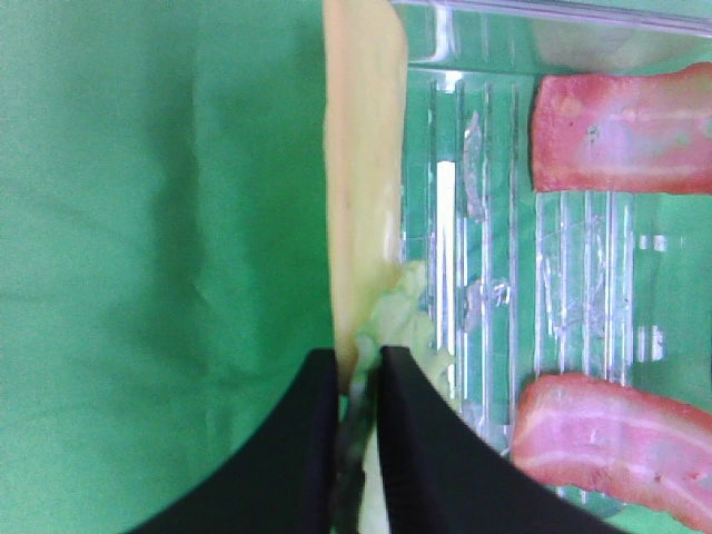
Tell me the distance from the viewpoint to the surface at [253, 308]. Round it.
7 inches

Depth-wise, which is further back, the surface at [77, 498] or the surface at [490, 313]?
the surface at [490, 313]

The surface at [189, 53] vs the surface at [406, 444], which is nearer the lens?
the surface at [406, 444]

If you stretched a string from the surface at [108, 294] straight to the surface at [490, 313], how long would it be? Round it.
5 inches

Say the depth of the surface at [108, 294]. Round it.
6 inches

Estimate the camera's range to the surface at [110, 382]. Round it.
7 inches

